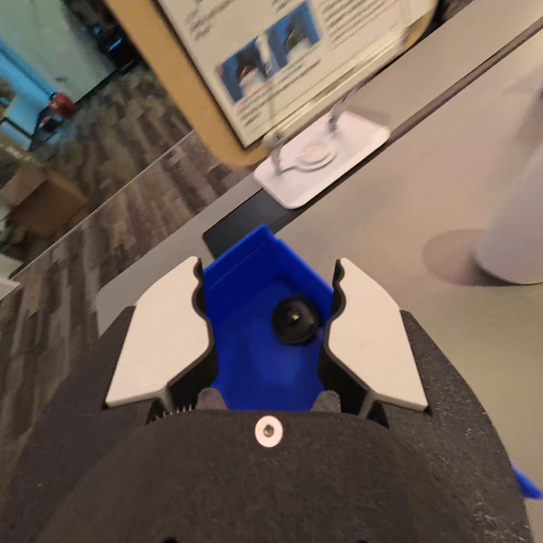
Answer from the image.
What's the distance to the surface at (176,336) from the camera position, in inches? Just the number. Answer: 3.0
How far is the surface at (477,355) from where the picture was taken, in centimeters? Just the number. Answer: 23.0
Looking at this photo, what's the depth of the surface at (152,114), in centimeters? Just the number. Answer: 309.1
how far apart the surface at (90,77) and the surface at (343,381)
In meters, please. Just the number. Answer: 7.238
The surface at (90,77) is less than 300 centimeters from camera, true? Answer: Nope.
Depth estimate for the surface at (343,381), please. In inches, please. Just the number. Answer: 2.7
